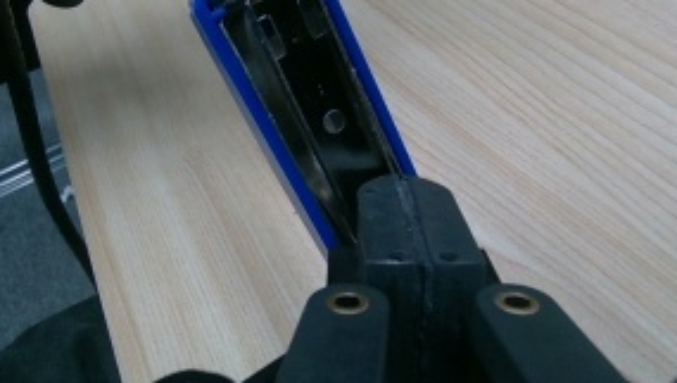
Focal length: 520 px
Measured from the camera, is the spot at (1, 155) farther than the spot at (492, 58)? Answer yes or no. Answer: Yes
Report the depth value at the spot at (348, 98). I need it in m. Number only. Answer: 0.103
camera to the spot at (507, 44) distance pls
I need it in m. Number only. Answer: 0.255
Estimate depth: the spot at (214, 208). I need it in m. Number only. Answer: 0.219
How far is the spot at (554, 308) from where the picture was taken, in m? Number only. Answer: 0.068
Along the viewing direction, how far away is the spot at (312, 270), in m? Number only. Answer: 0.191
